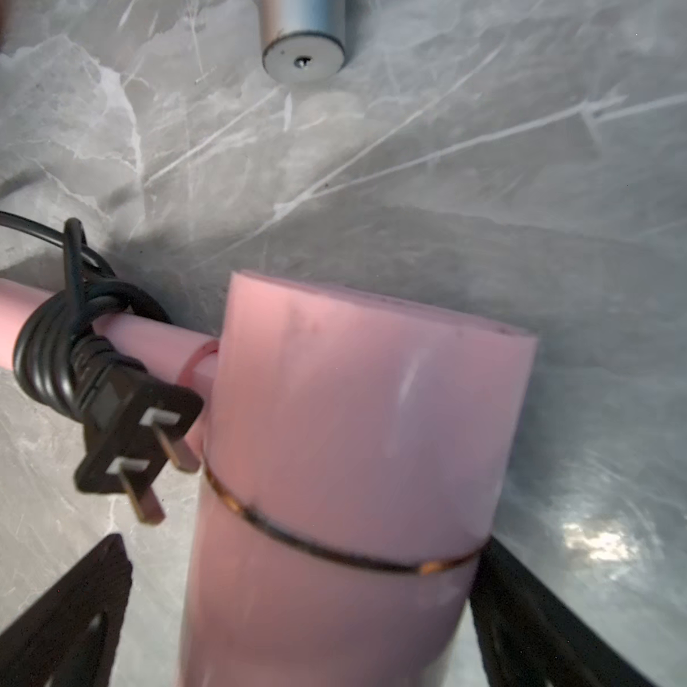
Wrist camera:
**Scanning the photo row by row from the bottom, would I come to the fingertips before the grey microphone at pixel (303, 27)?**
yes

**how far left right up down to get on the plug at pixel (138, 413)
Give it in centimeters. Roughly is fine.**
left: 3 centimetres, up: 4 centimetres

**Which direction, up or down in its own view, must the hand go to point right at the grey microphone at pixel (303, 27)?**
up

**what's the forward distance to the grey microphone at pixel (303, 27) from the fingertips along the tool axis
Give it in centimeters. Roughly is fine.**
7 centimetres

